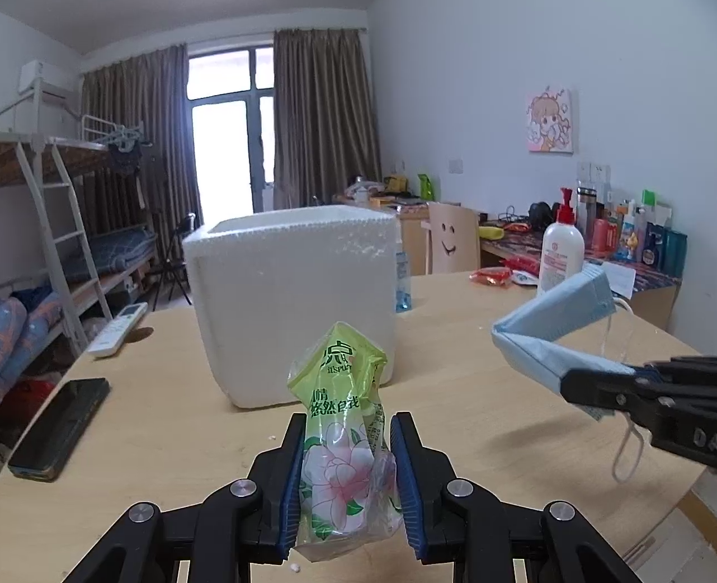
Is the spot at pixel (391, 458) nearer the camera than the spot at pixel (473, 191), or is it the reverse?
=> That would be the spot at pixel (391, 458).
Compute the depth of the spot at pixel (144, 75) in camera coordinates. Use mm. No need to be exact.
=> Estimated at 2677 millimetres.
What's the spatial distance between the spot at pixel (258, 254) and the spot at pixel (618, 323) (mm)? No need to be exact.
=> Approximately 541 millimetres.
Can you tell me whether the spot at pixel (618, 323) or the spot at pixel (281, 351) is closer to the camera?
=> The spot at pixel (281, 351), by the look of it.
Checking: how far is the spot at pixel (454, 490) from my camera right now (mm)? No need to be exact.
=> It's about 71 millimetres away.
depth from camera for the spot at pixel (258, 254)
Use mm. No need to be exact.
=> Approximately 255 millimetres.
The spot at pixel (454, 490) from the spot at pixel (281, 351), distance (mm)? No need to be exact.
=> ~232 millimetres
